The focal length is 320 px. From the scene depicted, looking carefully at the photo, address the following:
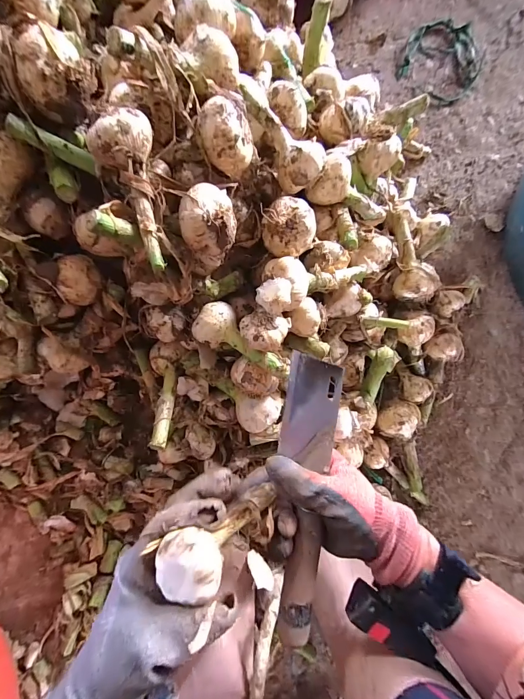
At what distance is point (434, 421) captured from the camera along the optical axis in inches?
19.32

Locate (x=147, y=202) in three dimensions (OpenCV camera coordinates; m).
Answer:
(-0.093, -0.120, 0.260)

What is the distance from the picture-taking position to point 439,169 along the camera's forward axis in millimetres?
530

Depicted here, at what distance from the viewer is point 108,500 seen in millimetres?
417

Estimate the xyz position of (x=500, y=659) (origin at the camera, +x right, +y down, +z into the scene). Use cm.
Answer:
(16.7, 21.7, 22.4)

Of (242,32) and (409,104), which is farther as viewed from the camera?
(409,104)

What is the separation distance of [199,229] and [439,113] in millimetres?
540

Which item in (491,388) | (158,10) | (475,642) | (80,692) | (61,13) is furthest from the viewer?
(491,388)

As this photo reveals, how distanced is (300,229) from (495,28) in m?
0.637

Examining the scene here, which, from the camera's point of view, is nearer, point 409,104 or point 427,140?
point 409,104

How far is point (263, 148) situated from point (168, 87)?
0.524 feet

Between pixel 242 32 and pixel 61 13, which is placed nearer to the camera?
pixel 61 13

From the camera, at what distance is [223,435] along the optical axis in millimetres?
415

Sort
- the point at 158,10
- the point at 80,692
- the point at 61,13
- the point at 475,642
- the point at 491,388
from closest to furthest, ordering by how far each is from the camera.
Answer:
the point at 80,692, the point at 475,642, the point at 61,13, the point at 158,10, the point at 491,388

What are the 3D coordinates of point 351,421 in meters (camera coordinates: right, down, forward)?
(0.108, 0.087, 0.387)

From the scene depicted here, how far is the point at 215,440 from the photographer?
0.414 metres

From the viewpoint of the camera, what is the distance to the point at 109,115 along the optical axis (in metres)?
0.235

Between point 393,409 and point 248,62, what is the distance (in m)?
0.457

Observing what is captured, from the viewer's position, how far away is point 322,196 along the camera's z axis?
35.9cm

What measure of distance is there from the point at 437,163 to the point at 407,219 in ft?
0.604

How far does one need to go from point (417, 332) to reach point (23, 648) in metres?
0.661

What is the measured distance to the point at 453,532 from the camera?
48.2 cm

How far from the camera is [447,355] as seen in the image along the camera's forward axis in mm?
459
